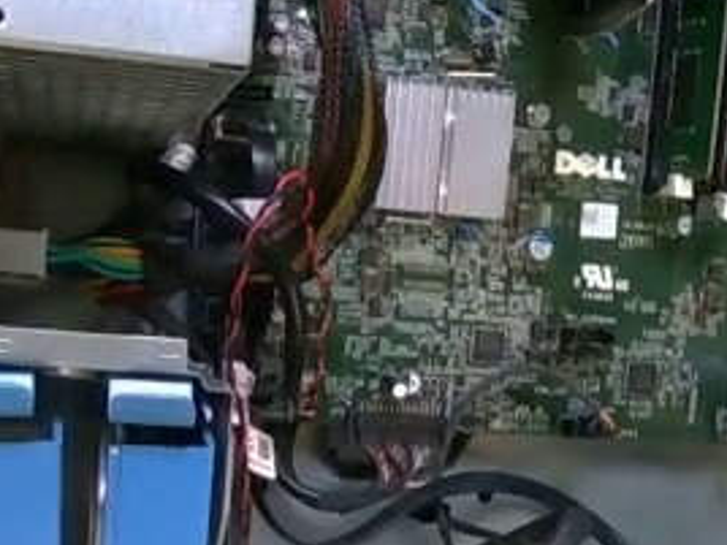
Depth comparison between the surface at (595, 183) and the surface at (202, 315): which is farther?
the surface at (595, 183)

